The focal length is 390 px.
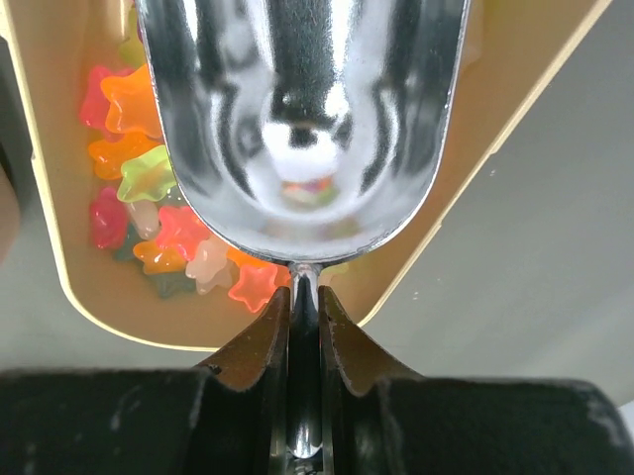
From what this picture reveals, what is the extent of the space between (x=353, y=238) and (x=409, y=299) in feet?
0.41

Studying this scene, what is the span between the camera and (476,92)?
110mm

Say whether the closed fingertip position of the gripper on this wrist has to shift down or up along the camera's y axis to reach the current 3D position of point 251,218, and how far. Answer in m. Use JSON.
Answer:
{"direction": "up", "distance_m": 0.026}

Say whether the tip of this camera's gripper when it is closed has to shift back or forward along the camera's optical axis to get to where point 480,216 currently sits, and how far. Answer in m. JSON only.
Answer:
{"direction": "forward", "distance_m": 0.024}

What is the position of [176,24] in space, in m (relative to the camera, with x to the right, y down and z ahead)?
(-0.029, -0.045, 0.079)

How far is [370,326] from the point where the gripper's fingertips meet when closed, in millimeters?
100

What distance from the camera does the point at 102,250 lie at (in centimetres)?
15.4

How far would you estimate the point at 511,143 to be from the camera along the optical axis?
0.14 meters

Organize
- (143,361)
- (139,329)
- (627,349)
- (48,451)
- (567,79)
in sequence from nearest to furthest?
(48,451), (567,79), (139,329), (143,361), (627,349)

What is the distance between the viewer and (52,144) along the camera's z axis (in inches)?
4.25

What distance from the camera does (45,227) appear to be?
14.9 cm

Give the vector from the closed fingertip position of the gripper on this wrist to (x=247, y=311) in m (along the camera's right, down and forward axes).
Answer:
(-0.027, 0.011, 0.022)

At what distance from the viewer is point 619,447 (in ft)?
0.10

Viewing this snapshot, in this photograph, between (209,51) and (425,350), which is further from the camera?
(425,350)

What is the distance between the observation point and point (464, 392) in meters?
0.03

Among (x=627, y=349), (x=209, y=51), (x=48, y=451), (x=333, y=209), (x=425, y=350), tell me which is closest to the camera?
(x=48, y=451)

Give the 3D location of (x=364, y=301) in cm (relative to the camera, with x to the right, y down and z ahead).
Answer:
(2.2, 2.8, 17.8)

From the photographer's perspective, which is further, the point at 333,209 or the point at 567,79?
the point at 567,79

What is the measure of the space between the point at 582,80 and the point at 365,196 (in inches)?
3.58

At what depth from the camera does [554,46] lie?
83 millimetres

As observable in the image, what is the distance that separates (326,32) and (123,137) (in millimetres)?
85

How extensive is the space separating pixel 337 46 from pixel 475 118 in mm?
52

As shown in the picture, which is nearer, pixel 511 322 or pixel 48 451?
pixel 48 451

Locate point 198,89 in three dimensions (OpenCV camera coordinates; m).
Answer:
(-0.026, -0.034, 0.086)

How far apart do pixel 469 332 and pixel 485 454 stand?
248mm

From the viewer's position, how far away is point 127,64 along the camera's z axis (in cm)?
11.7

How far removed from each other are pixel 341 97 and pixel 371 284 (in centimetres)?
10.4
